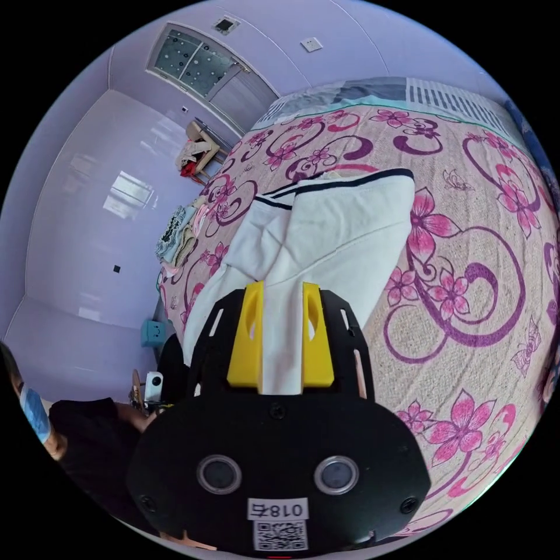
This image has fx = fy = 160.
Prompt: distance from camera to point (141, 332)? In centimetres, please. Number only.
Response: 178.4

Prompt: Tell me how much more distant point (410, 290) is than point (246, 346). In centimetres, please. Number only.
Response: 10.3

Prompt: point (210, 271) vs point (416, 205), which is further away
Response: point (210, 271)

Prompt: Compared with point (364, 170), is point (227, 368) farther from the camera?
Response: no

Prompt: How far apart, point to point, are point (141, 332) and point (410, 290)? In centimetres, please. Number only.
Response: 277.8

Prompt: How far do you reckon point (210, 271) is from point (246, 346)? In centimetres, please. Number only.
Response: 42.8

